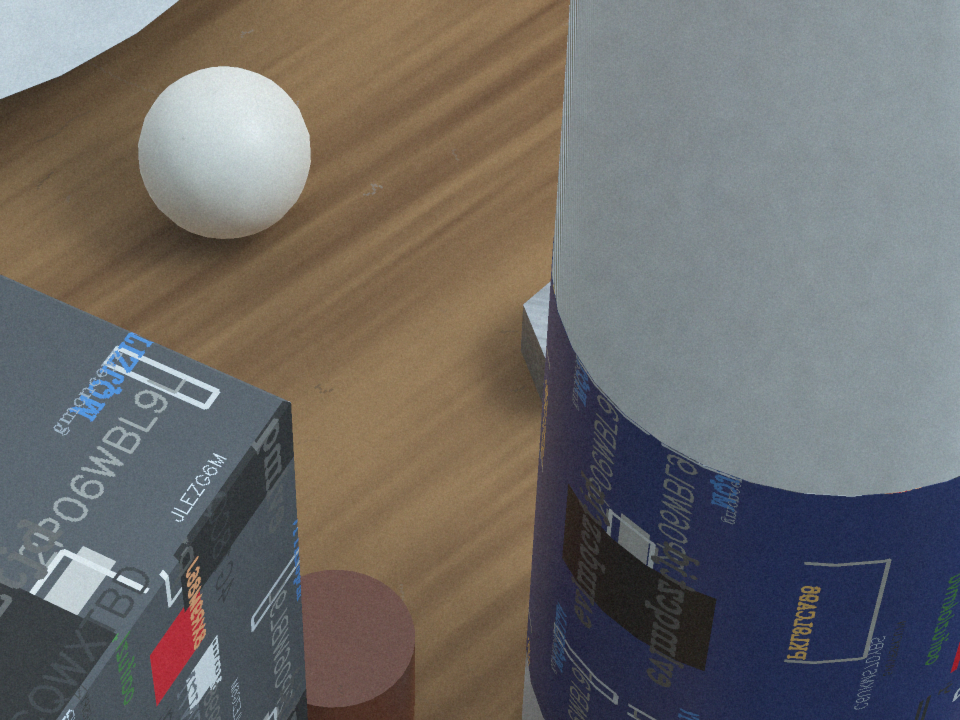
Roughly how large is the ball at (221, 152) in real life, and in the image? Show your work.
True size: about 3.9 cm
Endpoints: (139, 159), (309, 145)
Size in the image = sqrt((309 - 139)^2 + (159 - 145)^2) = 171 px
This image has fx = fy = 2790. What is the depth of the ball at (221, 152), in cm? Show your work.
Distance = focal length * true size / size in the image = 2790 * 3.9 / 171 = 63.6 cm
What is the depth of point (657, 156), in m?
0.386
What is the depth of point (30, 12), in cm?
68.5
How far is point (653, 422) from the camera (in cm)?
42.9
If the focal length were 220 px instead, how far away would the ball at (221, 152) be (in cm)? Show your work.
Distance = focal length * true size / size in the image = 220 * 3.9 / 171 = 5.0 cm
